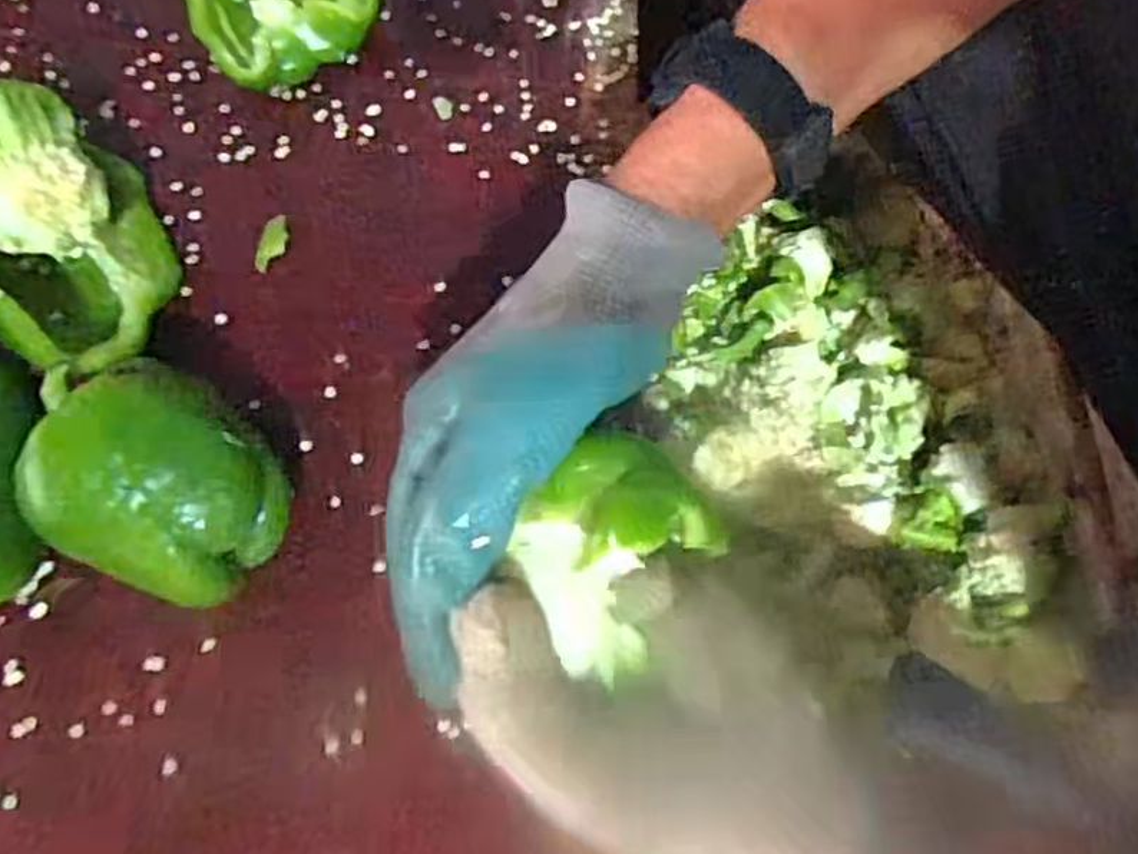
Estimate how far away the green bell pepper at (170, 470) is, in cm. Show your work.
Edges: (34, 426), (283, 544)
True span ≈ 9.8 cm
Apparent span = sqrt((283 - 34)^2 + (544 - 426)^2) = 276 px
Focal length ≈ 930 px
Depth = focal length * true span / apparent span = 930 * 9.8 / 276 = 33.0 cm
